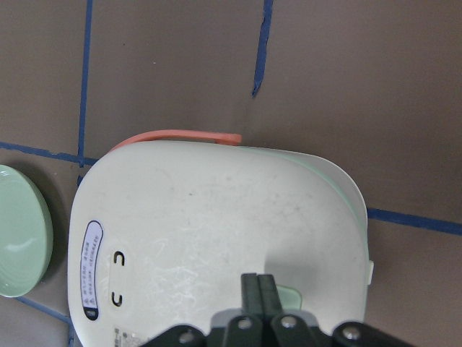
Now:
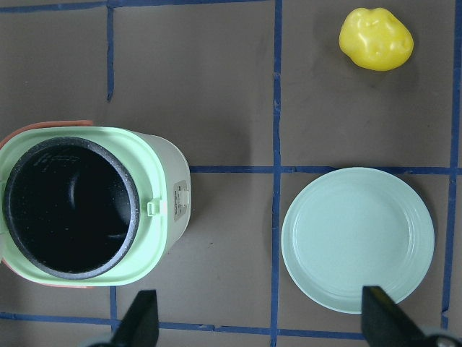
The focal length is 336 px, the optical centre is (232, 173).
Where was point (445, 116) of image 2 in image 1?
out of view
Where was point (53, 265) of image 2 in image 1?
out of view
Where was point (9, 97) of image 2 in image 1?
[133, 82]
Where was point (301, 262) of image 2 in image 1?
out of view
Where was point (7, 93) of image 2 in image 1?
[132, 76]
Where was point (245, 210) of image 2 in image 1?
[447, 295]
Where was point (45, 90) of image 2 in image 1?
[175, 75]
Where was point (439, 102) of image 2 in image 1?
out of view
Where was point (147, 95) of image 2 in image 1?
[311, 92]
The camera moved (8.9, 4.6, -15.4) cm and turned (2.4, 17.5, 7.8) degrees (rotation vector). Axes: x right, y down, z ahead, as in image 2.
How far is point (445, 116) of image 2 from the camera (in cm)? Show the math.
Match in image 1: out of view, so can't triangulate
Depth ≈ 45.4 cm
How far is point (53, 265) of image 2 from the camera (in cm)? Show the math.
Match in image 1: out of view, so can't triangulate
Depth ≈ 34.5 cm
